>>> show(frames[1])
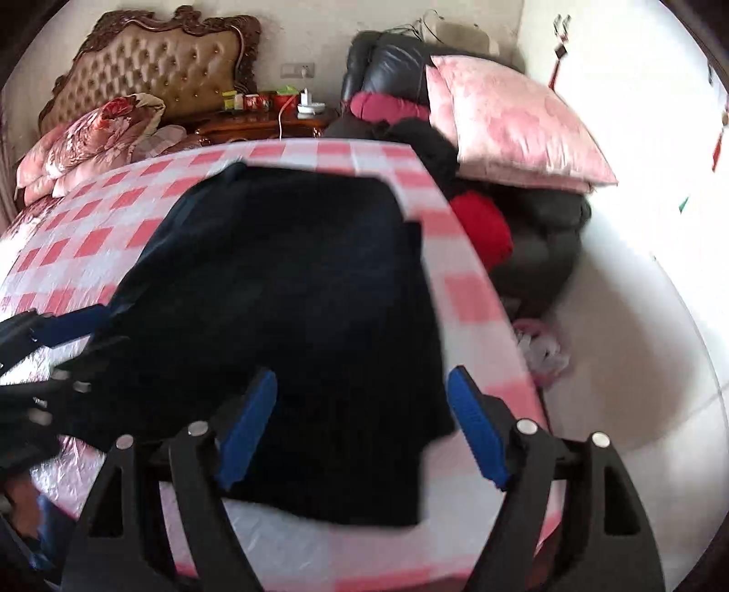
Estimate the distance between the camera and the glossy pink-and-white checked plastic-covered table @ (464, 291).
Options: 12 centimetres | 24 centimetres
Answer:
24 centimetres
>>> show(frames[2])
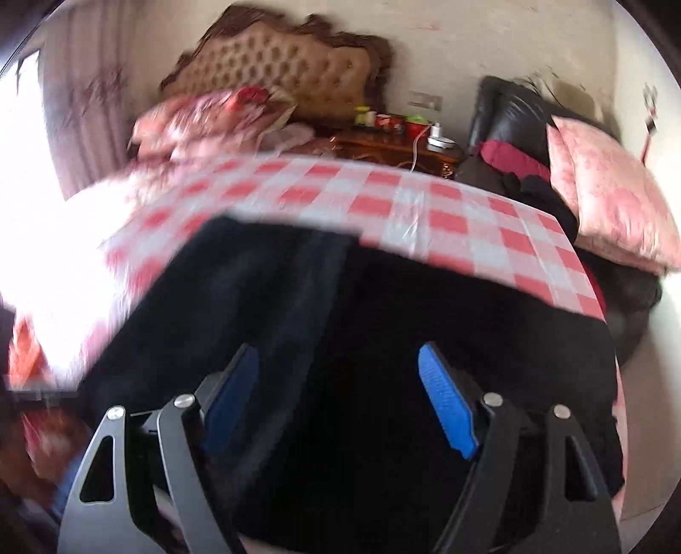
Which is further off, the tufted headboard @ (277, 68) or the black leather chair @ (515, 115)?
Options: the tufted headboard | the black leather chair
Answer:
the tufted headboard
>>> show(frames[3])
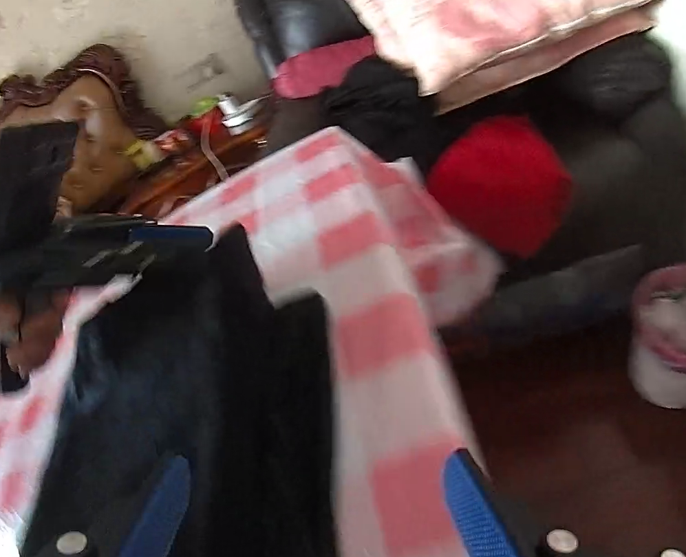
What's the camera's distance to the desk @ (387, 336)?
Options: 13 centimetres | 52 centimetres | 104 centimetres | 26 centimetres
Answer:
26 centimetres
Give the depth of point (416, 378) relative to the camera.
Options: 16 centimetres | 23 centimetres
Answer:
23 centimetres
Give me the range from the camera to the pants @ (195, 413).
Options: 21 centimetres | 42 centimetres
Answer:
21 centimetres
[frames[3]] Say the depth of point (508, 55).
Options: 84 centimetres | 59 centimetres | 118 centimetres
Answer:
59 centimetres
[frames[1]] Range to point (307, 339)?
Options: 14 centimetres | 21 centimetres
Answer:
14 centimetres
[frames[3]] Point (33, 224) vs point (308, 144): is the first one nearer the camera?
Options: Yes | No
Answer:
Yes
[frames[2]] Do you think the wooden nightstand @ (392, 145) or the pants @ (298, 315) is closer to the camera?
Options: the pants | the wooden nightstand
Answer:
the pants
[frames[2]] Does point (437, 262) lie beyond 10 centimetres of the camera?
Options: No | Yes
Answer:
Yes
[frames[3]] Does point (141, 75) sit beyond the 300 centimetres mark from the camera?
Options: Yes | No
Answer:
No
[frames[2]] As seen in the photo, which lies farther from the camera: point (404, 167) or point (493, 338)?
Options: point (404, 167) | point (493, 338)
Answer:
point (404, 167)
